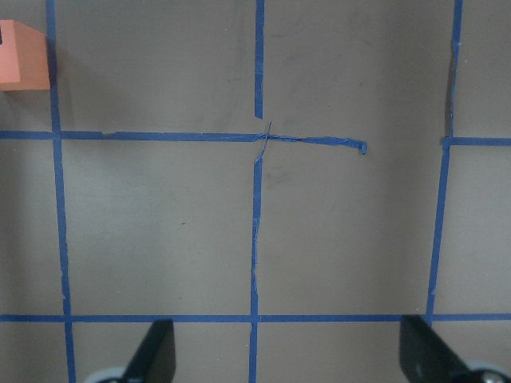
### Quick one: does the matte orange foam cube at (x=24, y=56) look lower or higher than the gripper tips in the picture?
Higher.

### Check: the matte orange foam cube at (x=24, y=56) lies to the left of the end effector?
Yes.

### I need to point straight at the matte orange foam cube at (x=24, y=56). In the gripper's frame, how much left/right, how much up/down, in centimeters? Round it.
Left 26 centimeters and up 18 centimeters.

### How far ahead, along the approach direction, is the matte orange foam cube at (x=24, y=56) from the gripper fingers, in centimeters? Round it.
24 centimeters.

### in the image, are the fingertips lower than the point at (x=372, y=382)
No.

